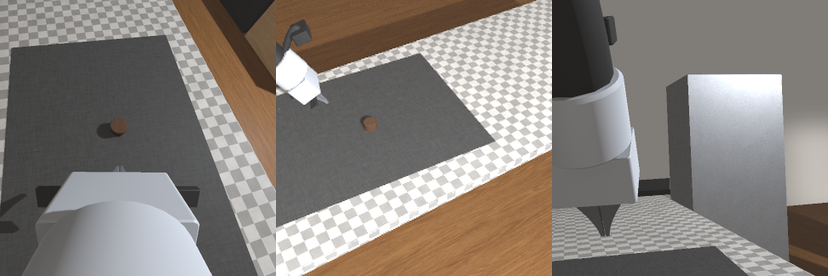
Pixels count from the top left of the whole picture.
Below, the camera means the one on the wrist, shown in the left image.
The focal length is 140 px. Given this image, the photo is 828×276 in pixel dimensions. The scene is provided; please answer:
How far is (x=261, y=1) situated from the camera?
1.36m

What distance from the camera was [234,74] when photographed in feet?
4.49

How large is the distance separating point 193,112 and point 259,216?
0.738ft

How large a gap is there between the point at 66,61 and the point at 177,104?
0.916 ft

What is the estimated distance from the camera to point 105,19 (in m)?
0.39

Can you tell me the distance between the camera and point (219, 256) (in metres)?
0.25

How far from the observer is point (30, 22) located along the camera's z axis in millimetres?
350

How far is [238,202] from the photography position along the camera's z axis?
284mm

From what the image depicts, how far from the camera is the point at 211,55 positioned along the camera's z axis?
141.0 centimetres

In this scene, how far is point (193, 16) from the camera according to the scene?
5.107 ft

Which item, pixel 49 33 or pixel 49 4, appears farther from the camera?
pixel 49 4

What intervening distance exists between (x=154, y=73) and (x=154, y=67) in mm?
18

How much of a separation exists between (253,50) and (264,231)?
5.970ft

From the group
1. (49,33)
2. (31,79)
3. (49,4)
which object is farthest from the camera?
(49,4)

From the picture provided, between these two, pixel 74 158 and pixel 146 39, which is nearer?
pixel 74 158

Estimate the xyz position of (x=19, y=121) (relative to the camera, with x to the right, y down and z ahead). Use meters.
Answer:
(-0.240, -0.033, 0.264)

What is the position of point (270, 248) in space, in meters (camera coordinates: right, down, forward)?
(0.221, 0.186, 0.268)
